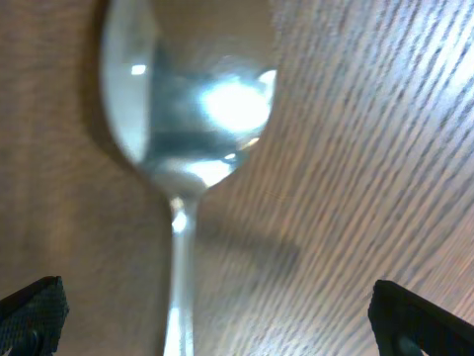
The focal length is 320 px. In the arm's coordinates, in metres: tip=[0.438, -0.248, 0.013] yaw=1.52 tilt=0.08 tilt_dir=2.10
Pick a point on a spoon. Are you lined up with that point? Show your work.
Spoon: at (189, 69)
Where the gripper would land: (211, 258)
Gap right in the picture ≈ -0.006 m
Gap up in the picture ≈ 0.062 m
Picture right, in the arm's axes = (cos(yaw), sin(yaw)) = (cos(1.52), sin(1.52)) = (0.051, 0.999)
Picture up, in the arm's axes = (-sin(yaw), cos(yaw)) = (-0.999, 0.051)
Move = gap right × picture right + gap up × picture up = -0.006 × (0.051, 0.999) + 0.062 × (-0.999, 0.051) = (-0.062, -0.003) m
New position = tip + move = (0.438, -0.248) + (-0.062, -0.003) = (0.376, -0.251) m
Distance to move = √((-0.062)² + (-0.003)²) = 0.062 m
Lined up (within 0.02 m)? 0.062 ≥ 0.02, so no
